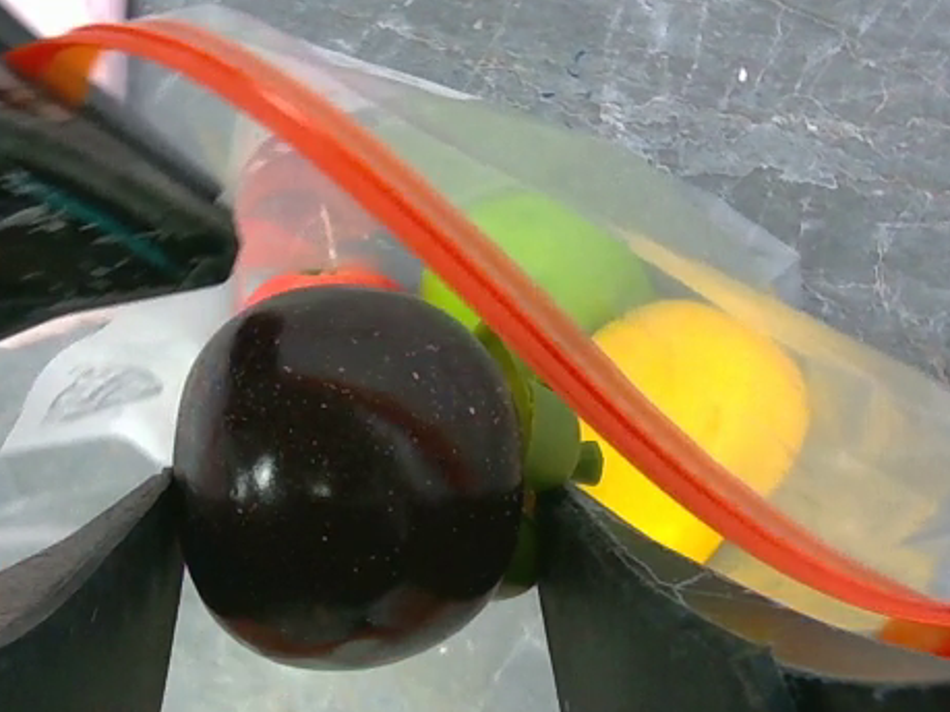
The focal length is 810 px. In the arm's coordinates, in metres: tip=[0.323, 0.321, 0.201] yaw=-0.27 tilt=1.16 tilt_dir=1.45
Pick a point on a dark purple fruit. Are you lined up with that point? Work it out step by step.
Dark purple fruit: pixel (350, 448)
Spot straight below the gripper: (360, 485)
Offset right in the picture ≈ 0.010 m
Offset up in the picture ≈ 0.001 m
Picture right, in the arm's axes = (cos(yaw), sin(yaw)) = (cos(-0.27), sin(-0.27)) = (0.964, -0.267)
Picture up, in the arm's axes = (-sin(yaw), cos(yaw)) = (0.267, 0.964)
Move = offset right * picture right + offset up * picture up = 0.010 * (0.964, -0.267) + 0.001 * (0.267, 0.964) = (0.010, -0.002) m
New position = tip + move = (0.323, 0.321) + (0.010, -0.002) = (0.333, 0.319) m
Distance to move = sqrt(0.010^2 + (-0.002)^2) = 0.010 m
Lined up (within 0.02 m)? 0.010 < 0.02, so yes
